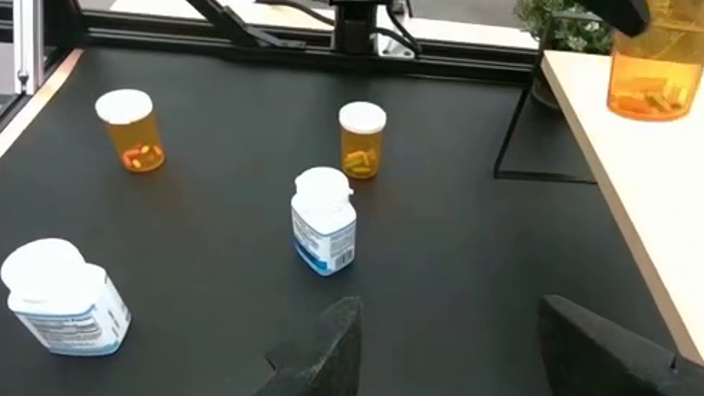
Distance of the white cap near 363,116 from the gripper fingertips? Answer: Approx. 36.8 cm
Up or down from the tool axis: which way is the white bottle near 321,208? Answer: Down
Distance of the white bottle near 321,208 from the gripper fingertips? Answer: Approx. 25.6 cm
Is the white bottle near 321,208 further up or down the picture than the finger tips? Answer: Up
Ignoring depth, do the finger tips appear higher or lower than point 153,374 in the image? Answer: Higher
